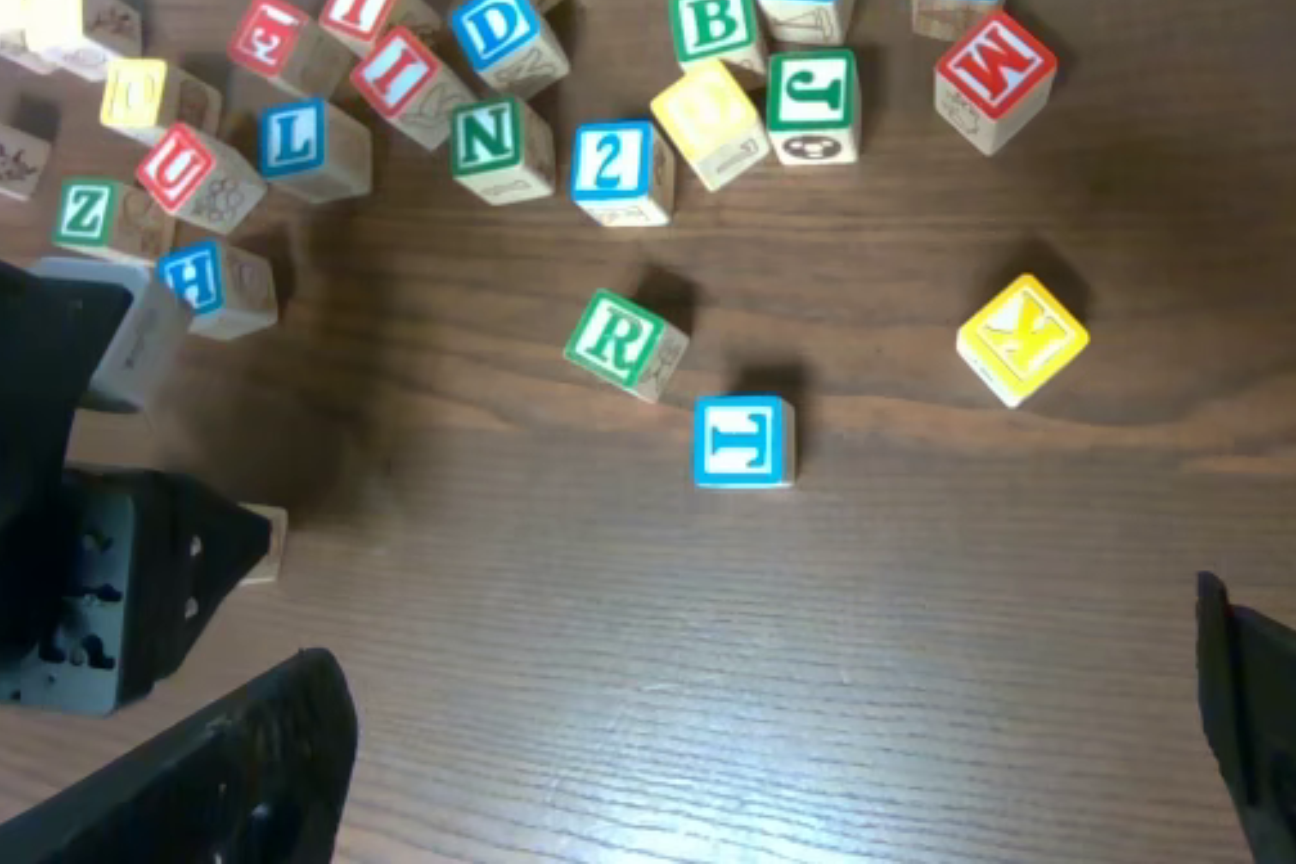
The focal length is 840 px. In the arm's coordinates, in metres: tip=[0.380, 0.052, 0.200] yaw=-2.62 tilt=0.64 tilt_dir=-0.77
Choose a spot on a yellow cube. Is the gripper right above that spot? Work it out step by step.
Yellow cube: pixel (705, 114)
Spot straight below the gripper: (875, 598)
Offset right in the picture ≈ -0.053 m
Offset up in the picture ≈ 0.170 m
Picture right, in the arm's axes = (cos(yaw), sin(yaw)) = (cos(-2.62), sin(-2.62)) = (-0.867, -0.498)
Picture up, in the arm's axes = (-sin(yaw), cos(yaw)) = (0.498, -0.867)
Move = offset right × picture right + offset up × picture up = -0.053 × (-0.867, -0.498) + 0.170 × (0.498, -0.867) = (0.131, -0.121) m
Target = tip + move = (0.380, 0.052) + (0.131, -0.121) = (0.511, -0.069) m
Length of the move = √(0.131² + (-0.121)²) = 0.178 m
Lined up (within 0.02 m)? 0.178 ≥ 0.02, so no
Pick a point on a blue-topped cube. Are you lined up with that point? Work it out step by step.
Blue-topped cube: pixel (747, 423)
Spot straight below the gripper: (875, 598)
Offset right in the picture ≈ -0.039 m
Offset up in the picture ≈ 0.059 m
Picture right, in the arm's axes = (cos(yaw), sin(yaw)) = (cos(-2.62), sin(-2.62)) = (-0.867, -0.498)
Picture up, in the arm's axes = (-sin(yaw), cos(yaw)) = (0.498, -0.867)
Move = offset right × picture right + offset up × picture up = -0.039 × (-0.867, -0.498) + 0.059 × (0.498, -0.867) = (0.063, -0.032) m
Target = tip + move = (0.380, 0.052) + (0.063, -0.032) = (0.443, 0.020) m
Length of the move = √(0.063² + (-0.032)²) = 0.071 m
Lined up (within 0.02 m)? 0.071 ≥ 0.02, so no
